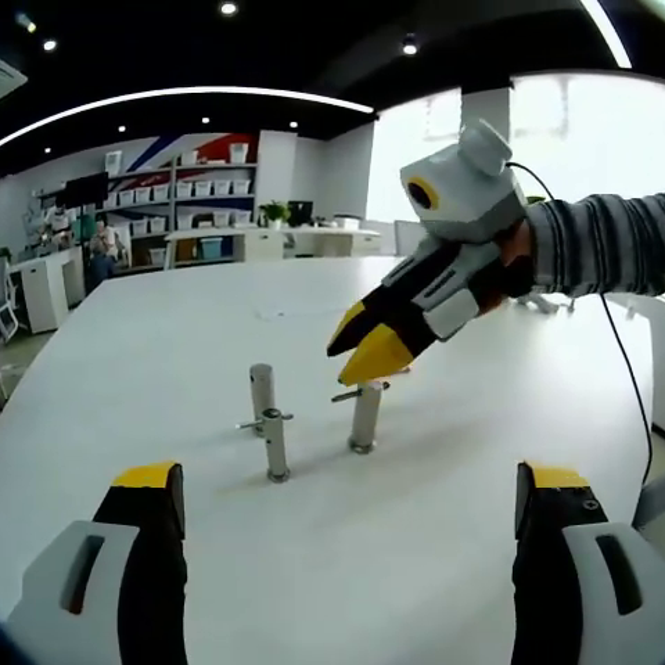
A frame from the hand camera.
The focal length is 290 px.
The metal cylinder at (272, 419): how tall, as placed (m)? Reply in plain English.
It stands 0.063 m high.
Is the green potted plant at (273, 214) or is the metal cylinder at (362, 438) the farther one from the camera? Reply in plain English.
The green potted plant sits farther back.
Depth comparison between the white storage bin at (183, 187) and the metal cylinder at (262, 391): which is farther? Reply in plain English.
The white storage bin lies farther out.
